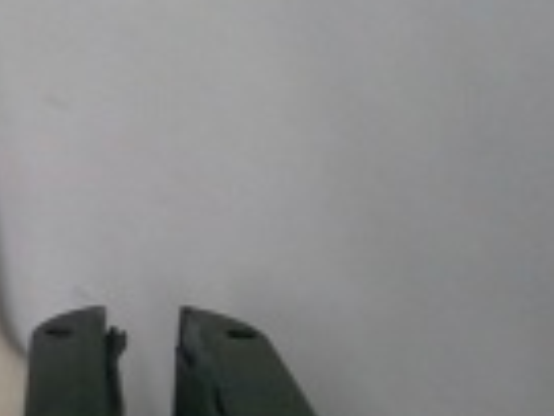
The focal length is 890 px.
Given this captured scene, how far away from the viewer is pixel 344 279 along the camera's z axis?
0.13 m

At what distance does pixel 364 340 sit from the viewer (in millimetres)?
130

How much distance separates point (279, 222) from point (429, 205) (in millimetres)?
21

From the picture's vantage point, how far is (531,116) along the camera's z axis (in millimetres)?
142

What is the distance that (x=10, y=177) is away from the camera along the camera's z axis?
0.424 feet

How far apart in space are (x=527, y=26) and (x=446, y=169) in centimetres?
2.5

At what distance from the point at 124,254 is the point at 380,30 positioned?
51mm

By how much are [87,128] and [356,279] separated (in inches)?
1.77

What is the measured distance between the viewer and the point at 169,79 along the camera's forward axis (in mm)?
137

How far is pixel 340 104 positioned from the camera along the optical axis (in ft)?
0.46

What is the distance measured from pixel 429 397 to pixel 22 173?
6.6cm

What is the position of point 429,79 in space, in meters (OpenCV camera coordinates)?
(0.021, -0.018, 0.142)

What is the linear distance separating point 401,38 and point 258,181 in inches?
1.19

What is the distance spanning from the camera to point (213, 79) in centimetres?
13.8

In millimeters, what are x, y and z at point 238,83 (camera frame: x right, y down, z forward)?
(-6, -18, 138)

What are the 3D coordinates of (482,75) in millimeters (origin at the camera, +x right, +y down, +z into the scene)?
(28, -19, 143)

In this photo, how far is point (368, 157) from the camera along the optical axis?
5.40 inches

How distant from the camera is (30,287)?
0.410 feet
